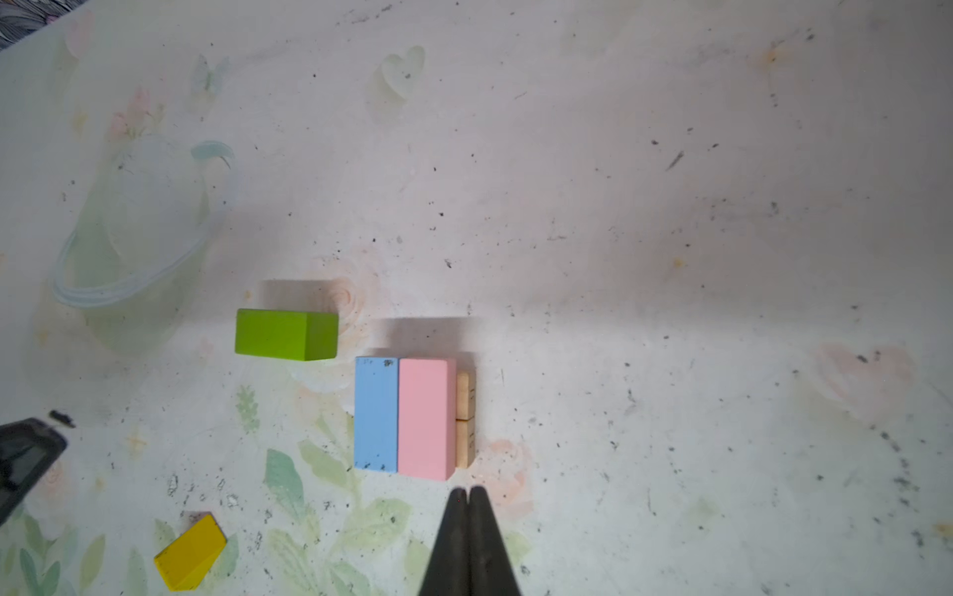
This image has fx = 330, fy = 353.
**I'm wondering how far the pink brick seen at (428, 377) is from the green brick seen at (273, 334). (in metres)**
0.112 metres.

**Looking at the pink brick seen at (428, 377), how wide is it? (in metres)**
0.032 metres.

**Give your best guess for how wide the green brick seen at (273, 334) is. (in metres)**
0.028 metres.

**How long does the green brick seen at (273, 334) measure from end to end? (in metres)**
0.066 metres.

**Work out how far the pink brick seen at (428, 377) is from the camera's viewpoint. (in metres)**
0.181 metres.

